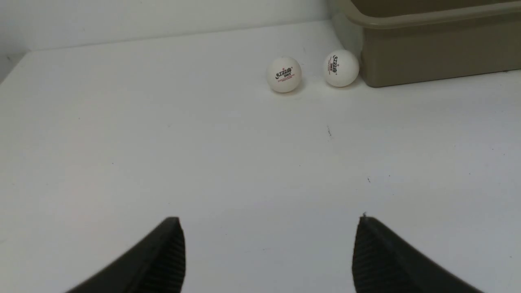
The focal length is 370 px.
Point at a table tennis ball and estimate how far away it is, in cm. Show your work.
Location: (283, 71)
Endpoints: (266, 74), (301, 74)
Size in pixels = 301 − 266 = 35 px
True size ≈ 4.0 cm
Distance from the camera = focal length × true size ÷ size in pixels = 370 × 4.0 ÷ 35 = 42.3 cm
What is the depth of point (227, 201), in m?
0.308
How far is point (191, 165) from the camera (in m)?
0.345
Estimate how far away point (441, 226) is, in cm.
26.8
